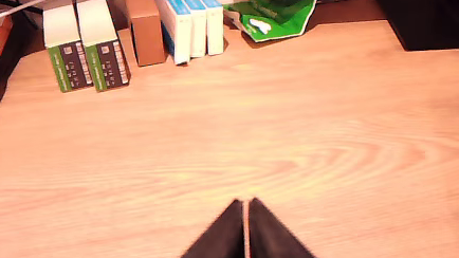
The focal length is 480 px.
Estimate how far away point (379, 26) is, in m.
0.53
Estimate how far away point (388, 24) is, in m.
0.54
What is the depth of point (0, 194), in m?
0.34
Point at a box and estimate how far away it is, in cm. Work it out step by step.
Location: (143, 12)
Edge pixels: (129, 22), (158, 16)
Size in the image = √((158 − 129)² + (22 − 16)²) = 30 px
Physical size ≈ 2.9 cm
Depth = focal length × physical size ÷ size in the image = 480 × 2.9 ÷ 30 = 46.4 cm
